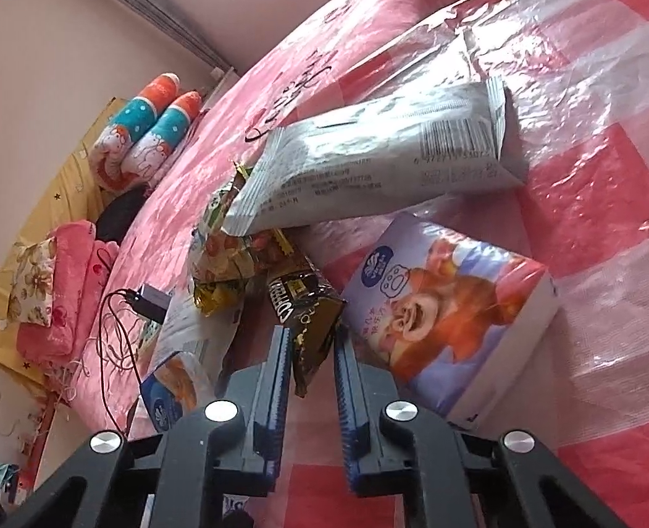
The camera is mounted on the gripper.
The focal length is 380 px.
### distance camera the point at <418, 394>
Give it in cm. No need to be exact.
approximately 11 cm

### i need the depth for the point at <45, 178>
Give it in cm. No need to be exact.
approximately 183 cm

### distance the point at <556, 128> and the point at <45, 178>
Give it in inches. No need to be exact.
approximately 99 in

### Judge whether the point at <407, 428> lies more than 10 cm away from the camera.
no

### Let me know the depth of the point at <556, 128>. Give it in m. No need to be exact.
approximately 0.14 m

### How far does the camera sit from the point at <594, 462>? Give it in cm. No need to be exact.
approximately 7 cm

